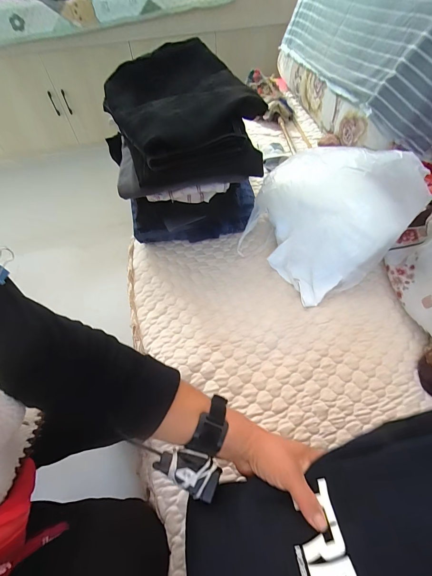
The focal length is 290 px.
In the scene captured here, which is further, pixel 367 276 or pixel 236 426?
pixel 367 276

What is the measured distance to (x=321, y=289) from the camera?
1.899 ft

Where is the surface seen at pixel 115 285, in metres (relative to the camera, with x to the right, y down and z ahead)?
(-0.709, -0.015, 2.031)

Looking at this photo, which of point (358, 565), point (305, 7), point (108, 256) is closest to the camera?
point (358, 565)

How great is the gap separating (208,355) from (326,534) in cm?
29.6

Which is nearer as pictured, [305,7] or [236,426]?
[236,426]

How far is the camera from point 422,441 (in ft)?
0.955

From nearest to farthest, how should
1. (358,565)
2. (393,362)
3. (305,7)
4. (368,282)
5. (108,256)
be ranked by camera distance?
(358,565) → (393,362) → (368,282) → (305,7) → (108,256)

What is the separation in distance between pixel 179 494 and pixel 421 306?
512 millimetres

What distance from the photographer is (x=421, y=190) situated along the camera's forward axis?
526 millimetres

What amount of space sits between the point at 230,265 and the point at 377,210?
296mm

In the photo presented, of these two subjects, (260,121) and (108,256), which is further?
(108,256)

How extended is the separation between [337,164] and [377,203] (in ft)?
0.329

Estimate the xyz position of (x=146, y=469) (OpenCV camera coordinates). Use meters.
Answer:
(-0.107, 0.279, 0.444)

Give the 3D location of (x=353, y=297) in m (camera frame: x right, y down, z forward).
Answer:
(0.275, 0.019, 0.577)

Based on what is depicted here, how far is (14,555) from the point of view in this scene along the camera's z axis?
0.716 feet

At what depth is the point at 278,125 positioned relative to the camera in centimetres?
88.9

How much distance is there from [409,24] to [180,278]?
2.365 ft

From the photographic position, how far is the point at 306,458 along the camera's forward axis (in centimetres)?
32.9

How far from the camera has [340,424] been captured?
1.515 feet

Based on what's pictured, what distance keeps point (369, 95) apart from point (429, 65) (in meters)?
0.110

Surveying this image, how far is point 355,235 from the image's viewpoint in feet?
1.735

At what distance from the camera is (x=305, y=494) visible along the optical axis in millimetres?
297
